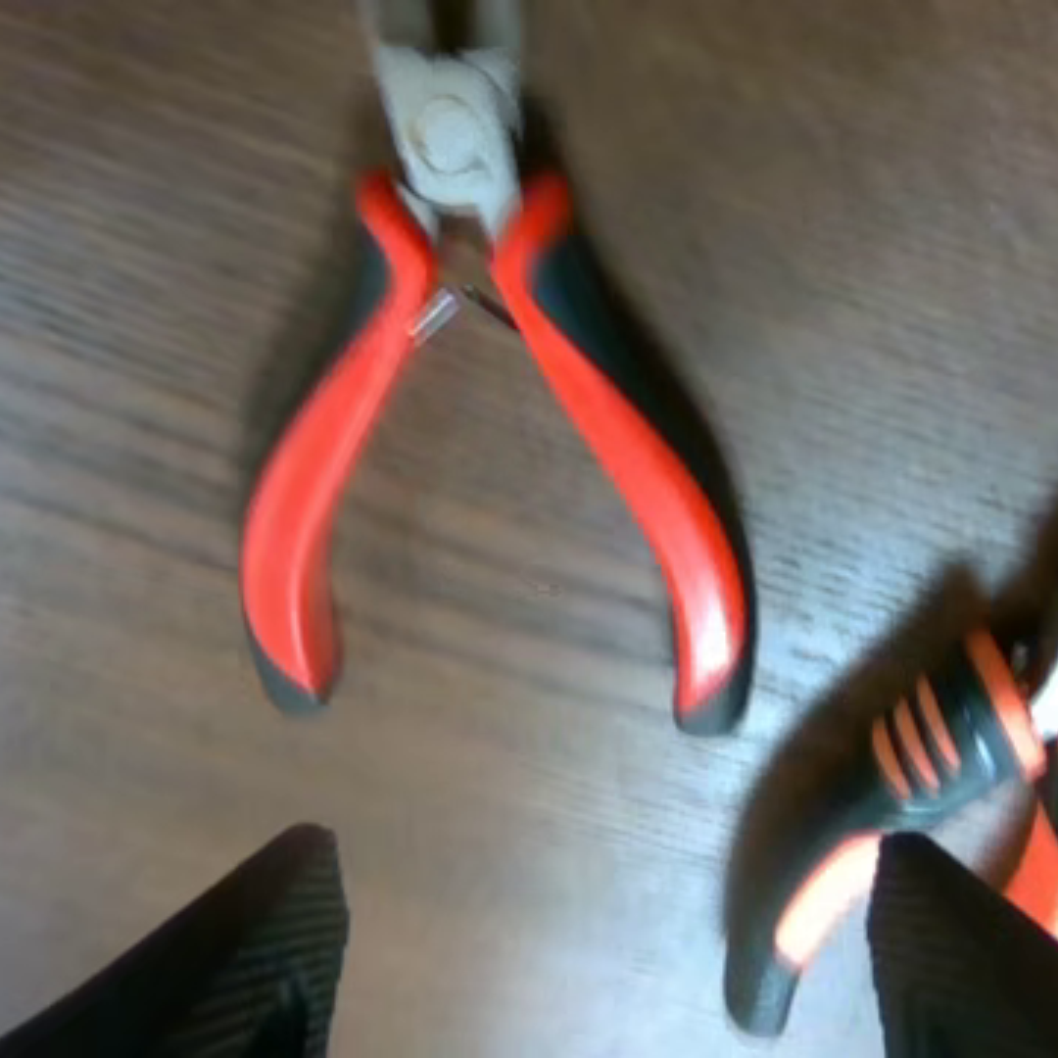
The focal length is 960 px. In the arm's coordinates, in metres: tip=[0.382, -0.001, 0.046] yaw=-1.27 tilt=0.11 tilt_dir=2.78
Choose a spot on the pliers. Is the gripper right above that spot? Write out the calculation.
Pliers: at (448, 89)
Going straight down, the gripper lands at: (632, 574)
Error right in the picture ≈ -0.020 m
Error up in the picture ≈ 0.067 m
Picture right, in the arm's axes = (cos(yaw), sin(yaw)) = (cos(-1.27), sin(-1.27)) = (0.296, -0.955)
Picture up, in the arm's axes = (-sin(yaw), cos(yaw)) = (0.955, 0.296)
Move = error right × picture right + error up × picture up = -0.020 × (0.296, -0.955) + 0.067 × (0.955, 0.296) = (0.058, 0.039) m
Goal = tip + move = (0.382, -0.001) + (0.058, 0.039) = (0.440, 0.038) m
Length of the move = √(0.058² + 0.039²) = 0.070 m
Lined up (within 0.02 m)? 0.070 ≥ 0.02, so no
